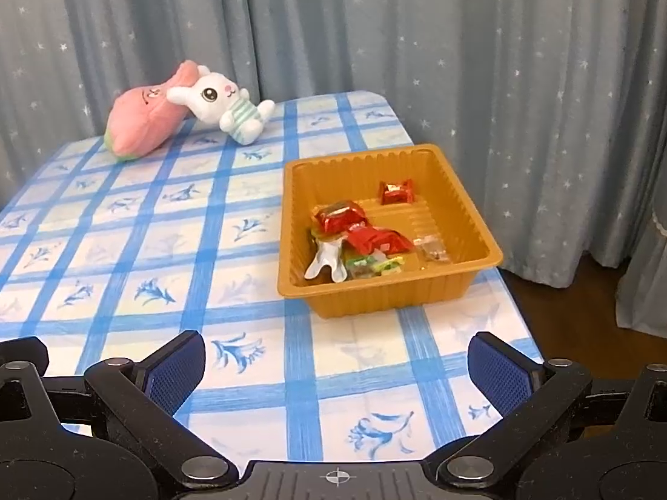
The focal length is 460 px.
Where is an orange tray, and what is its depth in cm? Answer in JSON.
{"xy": [444, 212], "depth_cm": 55.4}
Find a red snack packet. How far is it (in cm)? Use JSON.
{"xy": [336, 217], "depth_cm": 56.5}
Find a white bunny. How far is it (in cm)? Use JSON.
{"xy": [215, 100], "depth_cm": 77.5}
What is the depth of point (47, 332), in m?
0.469
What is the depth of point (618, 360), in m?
1.177
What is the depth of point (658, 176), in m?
1.156
